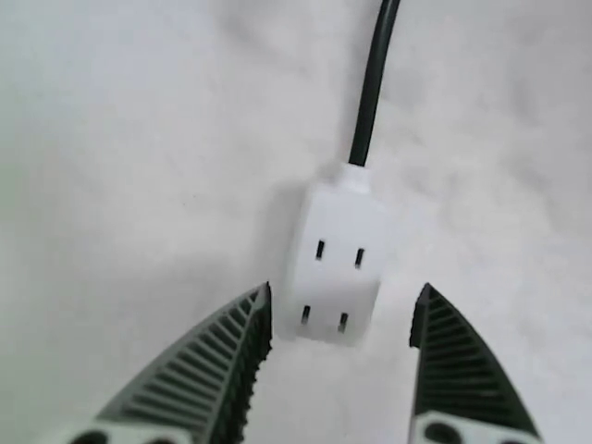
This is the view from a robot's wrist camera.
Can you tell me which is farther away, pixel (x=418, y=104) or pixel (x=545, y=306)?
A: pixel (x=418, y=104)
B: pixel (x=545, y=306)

B: pixel (x=545, y=306)

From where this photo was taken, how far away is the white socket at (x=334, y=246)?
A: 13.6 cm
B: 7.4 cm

A: 13.6 cm

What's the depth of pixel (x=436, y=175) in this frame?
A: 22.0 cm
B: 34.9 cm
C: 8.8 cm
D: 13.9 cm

D: 13.9 cm

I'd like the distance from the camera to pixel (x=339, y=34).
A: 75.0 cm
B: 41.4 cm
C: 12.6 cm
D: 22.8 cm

C: 12.6 cm

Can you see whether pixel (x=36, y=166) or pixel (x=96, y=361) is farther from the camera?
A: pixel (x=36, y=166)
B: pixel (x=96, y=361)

B: pixel (x=96, y=361)

